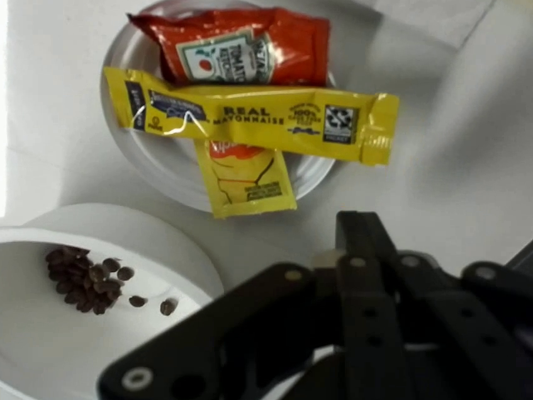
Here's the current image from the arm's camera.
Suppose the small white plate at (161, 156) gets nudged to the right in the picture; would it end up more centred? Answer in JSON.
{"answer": "yes"}

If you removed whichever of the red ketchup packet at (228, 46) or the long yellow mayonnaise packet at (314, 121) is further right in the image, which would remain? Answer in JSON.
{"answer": "the red ketchup packet"}

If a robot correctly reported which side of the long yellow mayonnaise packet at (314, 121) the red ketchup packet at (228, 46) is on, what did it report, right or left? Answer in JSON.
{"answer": "left"}

